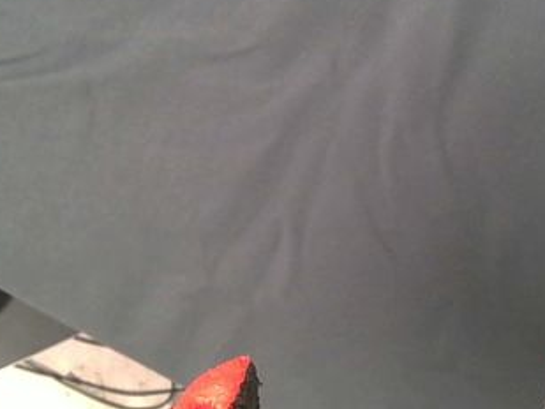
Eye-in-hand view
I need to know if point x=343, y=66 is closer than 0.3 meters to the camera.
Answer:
Yes
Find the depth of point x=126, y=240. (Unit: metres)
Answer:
0.266 meters
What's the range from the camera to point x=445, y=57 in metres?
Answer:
0.227 meters
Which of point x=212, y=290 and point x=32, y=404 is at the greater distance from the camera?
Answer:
Point x=32, y=404
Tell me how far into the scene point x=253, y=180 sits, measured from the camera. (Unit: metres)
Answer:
0.251 meters
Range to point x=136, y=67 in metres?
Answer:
0.241 meters
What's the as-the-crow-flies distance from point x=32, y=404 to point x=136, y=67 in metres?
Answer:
1.311 meters
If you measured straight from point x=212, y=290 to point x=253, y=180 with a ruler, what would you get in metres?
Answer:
0.048 meters
